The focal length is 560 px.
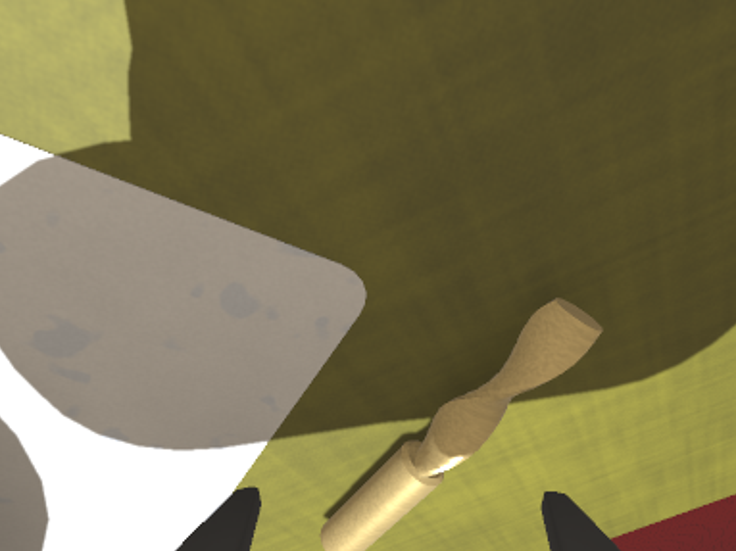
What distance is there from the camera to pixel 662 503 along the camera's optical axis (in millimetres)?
170

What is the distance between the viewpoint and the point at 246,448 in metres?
0.120

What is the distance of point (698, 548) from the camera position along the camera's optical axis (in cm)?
208.4

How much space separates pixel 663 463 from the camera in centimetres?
15.3

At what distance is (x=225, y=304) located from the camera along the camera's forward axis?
0.310ft

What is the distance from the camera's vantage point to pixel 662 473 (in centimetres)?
15.7

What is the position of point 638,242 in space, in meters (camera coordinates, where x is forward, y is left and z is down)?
(0.099, -0.049, -0.006)

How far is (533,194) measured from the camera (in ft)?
0.294

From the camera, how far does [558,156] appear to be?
86 mm

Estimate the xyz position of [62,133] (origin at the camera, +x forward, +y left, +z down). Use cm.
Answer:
(7.5, 3.8, -1.7)

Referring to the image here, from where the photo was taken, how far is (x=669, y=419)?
0.138m
